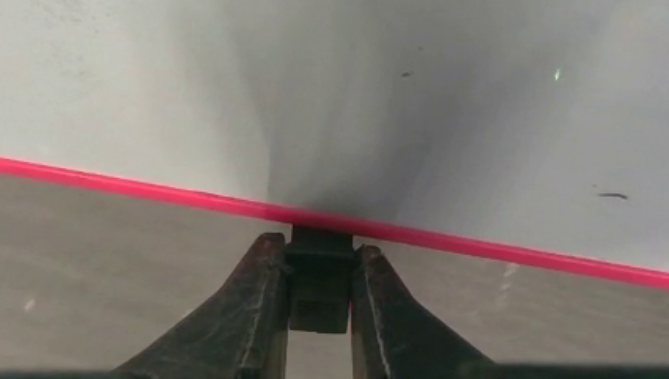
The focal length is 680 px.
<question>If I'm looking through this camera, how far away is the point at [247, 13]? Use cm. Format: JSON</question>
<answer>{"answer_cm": 13.9}</answer>
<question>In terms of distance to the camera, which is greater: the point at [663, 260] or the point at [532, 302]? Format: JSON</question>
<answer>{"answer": "point at [532, 302]"}</answer>
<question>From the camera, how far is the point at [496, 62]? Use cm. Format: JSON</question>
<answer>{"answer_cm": 13.5}</answer>
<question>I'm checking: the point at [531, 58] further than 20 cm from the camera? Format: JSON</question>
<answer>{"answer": false}</answer>
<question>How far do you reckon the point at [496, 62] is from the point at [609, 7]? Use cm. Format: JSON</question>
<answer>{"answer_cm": 2.3}</answer>
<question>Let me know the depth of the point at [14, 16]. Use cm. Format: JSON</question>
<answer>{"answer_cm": 14.2}</answer>
